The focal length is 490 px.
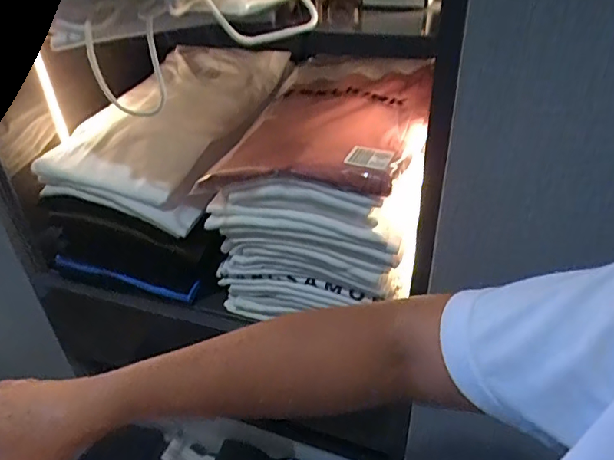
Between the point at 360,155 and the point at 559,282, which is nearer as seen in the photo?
the point at 559,282

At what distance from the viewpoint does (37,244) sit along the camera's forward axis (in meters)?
0.68

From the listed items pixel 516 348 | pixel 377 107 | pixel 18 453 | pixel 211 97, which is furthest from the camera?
pixel 211 97

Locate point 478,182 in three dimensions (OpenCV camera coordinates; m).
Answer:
(0.137, -0.038, 0.387)

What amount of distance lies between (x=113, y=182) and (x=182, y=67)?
10.36 inches

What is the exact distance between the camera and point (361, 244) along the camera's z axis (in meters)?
0.48

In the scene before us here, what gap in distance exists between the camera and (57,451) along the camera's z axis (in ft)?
0.96

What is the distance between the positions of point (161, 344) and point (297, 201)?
1.131ft

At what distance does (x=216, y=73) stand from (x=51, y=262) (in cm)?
36.7

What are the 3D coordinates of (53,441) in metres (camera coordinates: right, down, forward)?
(-0.153, 0.128, 0.293)

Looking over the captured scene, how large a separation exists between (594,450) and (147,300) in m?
0.55

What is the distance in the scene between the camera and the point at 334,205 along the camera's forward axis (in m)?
0.47

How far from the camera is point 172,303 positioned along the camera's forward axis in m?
0.64

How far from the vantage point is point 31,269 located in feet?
2.31

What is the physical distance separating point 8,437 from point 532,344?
30.9 cm

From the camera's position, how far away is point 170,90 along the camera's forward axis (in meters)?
0.69

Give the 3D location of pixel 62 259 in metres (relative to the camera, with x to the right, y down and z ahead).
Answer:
(-0.344, 0.042, 0.685)

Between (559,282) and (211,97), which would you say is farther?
(211,97)

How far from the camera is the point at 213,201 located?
0.55m

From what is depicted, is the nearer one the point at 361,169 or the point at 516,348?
the point at 516,348

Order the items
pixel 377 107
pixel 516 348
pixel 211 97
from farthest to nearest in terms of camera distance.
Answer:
pixel 211 97, pixel 377 107, pixel 516 348

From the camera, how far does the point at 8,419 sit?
0.30m

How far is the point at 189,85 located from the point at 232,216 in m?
0.26
